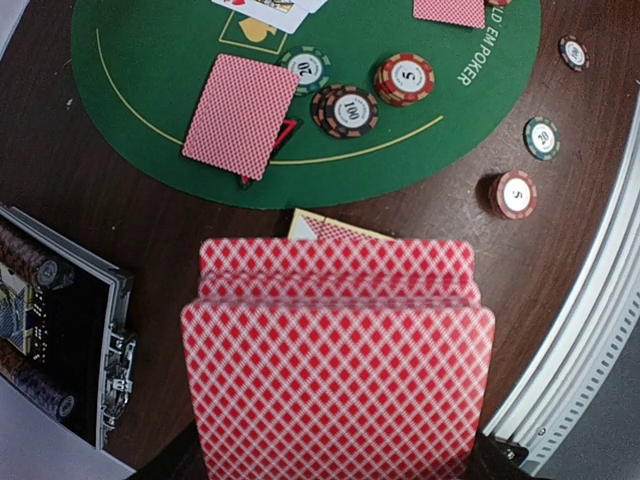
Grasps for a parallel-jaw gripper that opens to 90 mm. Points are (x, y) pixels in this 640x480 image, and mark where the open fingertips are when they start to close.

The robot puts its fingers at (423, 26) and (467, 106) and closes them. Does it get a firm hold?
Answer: No

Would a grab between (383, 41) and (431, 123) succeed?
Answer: Yes

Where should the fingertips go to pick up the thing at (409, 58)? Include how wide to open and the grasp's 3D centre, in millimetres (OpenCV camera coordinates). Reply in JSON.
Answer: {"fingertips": [[366, 61], [436, 105]], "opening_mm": 66, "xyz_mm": [58, -133, 241]}

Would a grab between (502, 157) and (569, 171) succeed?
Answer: No

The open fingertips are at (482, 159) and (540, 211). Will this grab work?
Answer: Yes

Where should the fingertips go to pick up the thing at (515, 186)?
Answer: [[506, 160], [508, 230]]

